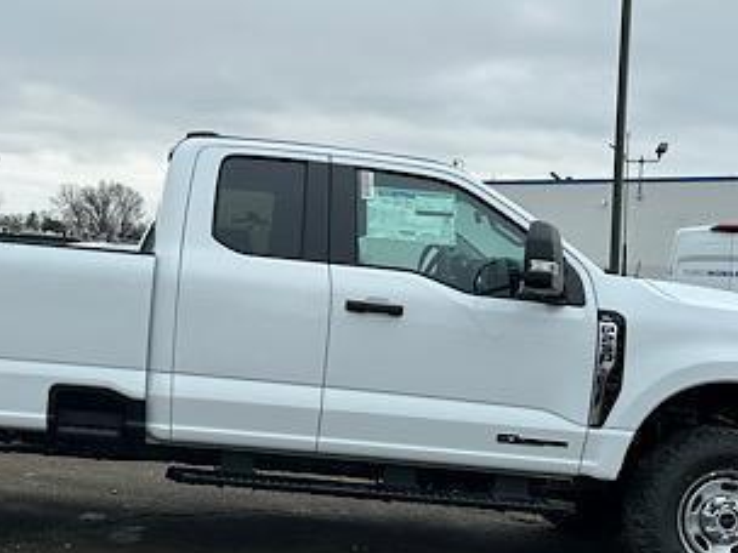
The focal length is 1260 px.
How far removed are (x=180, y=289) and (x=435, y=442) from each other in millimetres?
1467

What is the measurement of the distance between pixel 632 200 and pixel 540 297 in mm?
52411

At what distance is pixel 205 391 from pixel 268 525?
183cm

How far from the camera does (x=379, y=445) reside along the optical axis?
6.29 metres

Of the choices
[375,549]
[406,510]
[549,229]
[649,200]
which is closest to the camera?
[549,229]

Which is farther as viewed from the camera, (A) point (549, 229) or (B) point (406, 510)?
(B) point (406, 510)

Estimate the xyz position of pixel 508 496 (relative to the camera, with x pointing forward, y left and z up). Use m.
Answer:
(6.52, -0.70, -1.11)

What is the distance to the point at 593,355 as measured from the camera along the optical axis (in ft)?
21.1

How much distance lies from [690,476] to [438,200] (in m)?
1.86

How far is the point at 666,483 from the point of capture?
6.47 metres

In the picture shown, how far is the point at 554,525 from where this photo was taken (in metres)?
8.35

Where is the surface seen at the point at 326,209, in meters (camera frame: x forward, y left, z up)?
(6.41, 0.22, 0.34)

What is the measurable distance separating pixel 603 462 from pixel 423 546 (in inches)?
58.3

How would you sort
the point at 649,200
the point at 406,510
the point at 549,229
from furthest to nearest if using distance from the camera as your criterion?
the point at 649,200, the point at 406,510, the point at 549,229

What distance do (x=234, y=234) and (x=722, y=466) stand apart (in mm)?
2699

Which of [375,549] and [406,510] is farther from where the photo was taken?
[406,510]

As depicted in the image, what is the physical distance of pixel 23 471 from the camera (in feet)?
30.0

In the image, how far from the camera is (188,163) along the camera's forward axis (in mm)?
6477

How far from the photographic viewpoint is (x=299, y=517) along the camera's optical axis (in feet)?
26.4

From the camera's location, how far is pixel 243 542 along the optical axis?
7225mm

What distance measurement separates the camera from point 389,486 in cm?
646

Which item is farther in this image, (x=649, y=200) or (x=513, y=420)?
(x=649, y=200)

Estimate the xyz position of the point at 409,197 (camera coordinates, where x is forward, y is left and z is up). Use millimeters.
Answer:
(6524, -201, 405)
